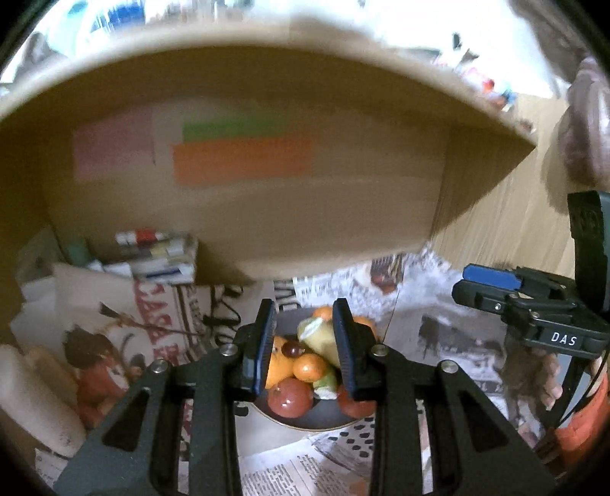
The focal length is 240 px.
Distance of the dark bowl seen at 305,425 from camera < 30 centimetres?
(1) Yes (2) No
1

If I'm looking through this camera, how far away is the point at 477,98?
(1) 3.7 centimetres (2) 13.9 centimetres (3) 7.1 centimetres
2

Give me the depth of the point at 412,195.
(1) 7.2 centimetres (2) 24.3 centimetres (3) 44.5 centimetres (4) 13.3 centimetres
3

Please tell me whether the point at 482,338 or the point at 304,413 is farther from the camera.
(1) the point at 304,413 (2) the point at 482,338
2

which is nearer, the point at 320,72 or the point at 154,234
(1) the point at 320,72 (2) the point at 154,234
1

From the dark bowl seen at 305,425, how far is the point at 429,62?
(1) 34.3 centimetres (2) 17.4 centimetres
1

The point at 429,62 is how far from the camera?
(1) 24.1 centimetres (2) 5.5 centimetres (3) 11.5 centimetres (4) 2.6 centimetres
3

